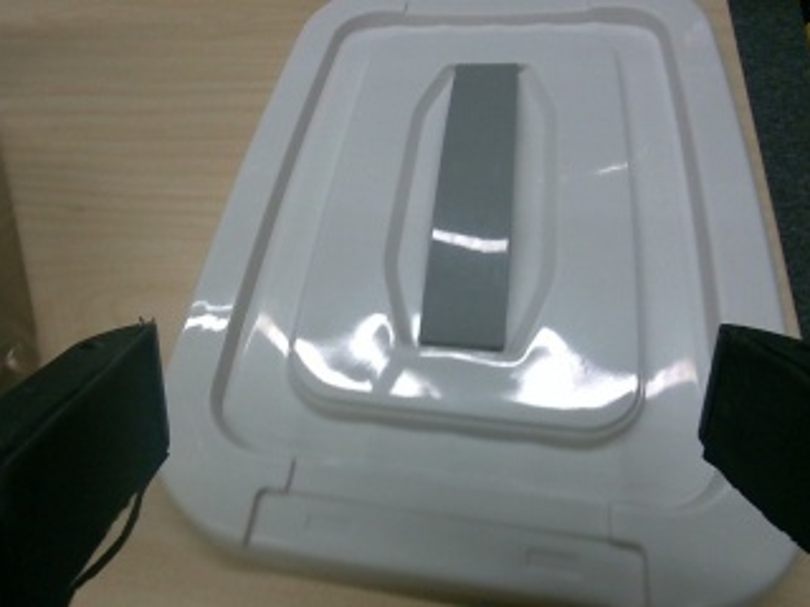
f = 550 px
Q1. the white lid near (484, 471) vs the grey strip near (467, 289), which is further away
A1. The grey strip is further.

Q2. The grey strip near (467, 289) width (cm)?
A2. Just about 2.4 centimeters.

